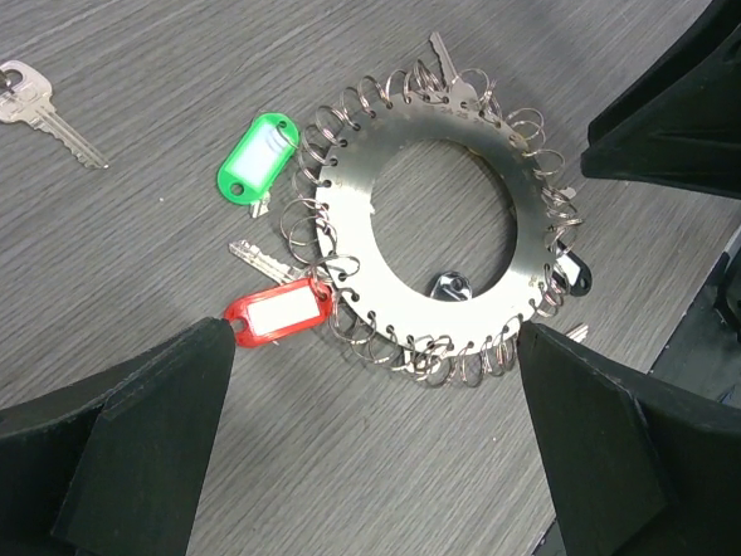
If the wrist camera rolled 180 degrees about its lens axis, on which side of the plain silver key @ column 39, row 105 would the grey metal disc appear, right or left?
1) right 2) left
2
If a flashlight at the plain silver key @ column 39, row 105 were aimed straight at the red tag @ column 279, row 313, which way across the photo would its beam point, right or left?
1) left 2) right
2
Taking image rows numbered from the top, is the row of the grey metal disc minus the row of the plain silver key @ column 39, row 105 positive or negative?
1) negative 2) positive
2
